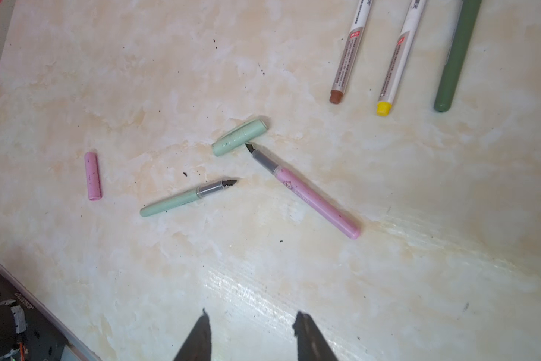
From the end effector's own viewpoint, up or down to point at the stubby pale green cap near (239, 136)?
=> up
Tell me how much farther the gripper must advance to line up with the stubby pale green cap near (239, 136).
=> roughly 17.1 cm
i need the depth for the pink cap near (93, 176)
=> roughly 31.5 cm
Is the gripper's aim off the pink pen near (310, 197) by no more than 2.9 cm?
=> no
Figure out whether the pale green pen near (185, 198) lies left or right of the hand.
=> left
